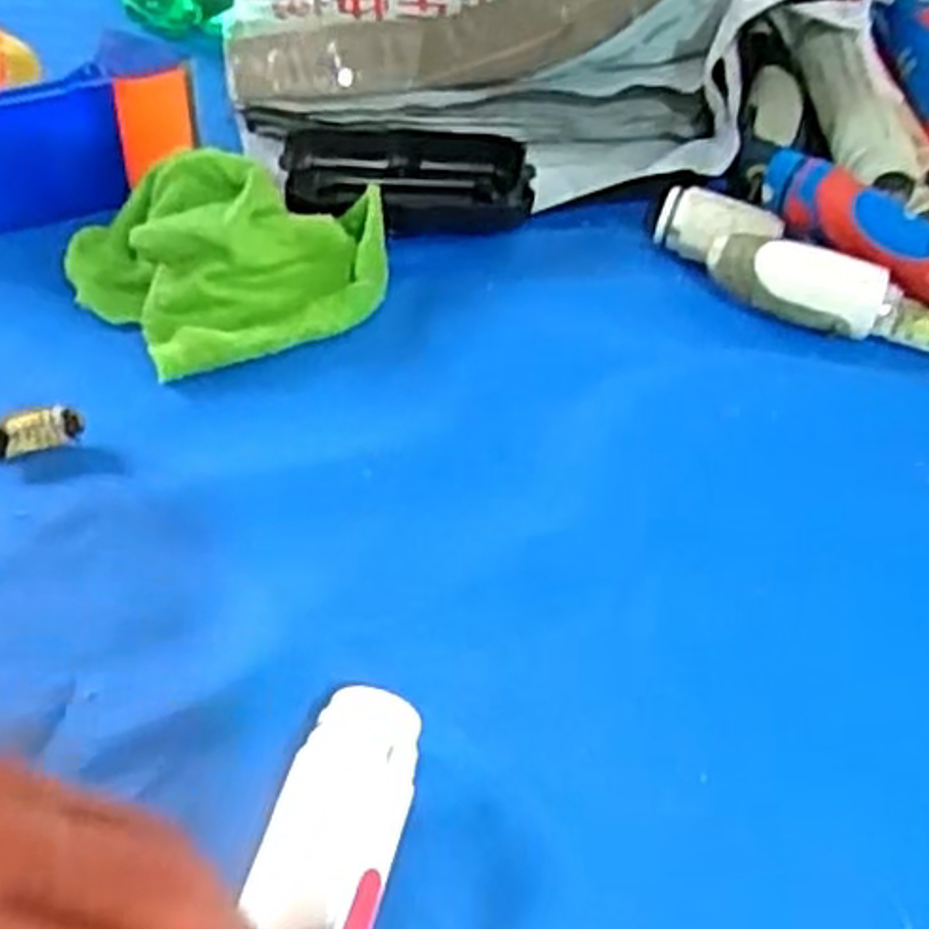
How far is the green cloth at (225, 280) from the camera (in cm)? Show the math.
Edge pixels: (62, 266), (388, 266)
Actual size: about 13.4 cm
Size in the image = 388 - 62 = 326 px
Focal length: about 1200 px
Depth = focal length * actual size / size in the image = 1200 * 13.4 / 326 = 49.3 cm
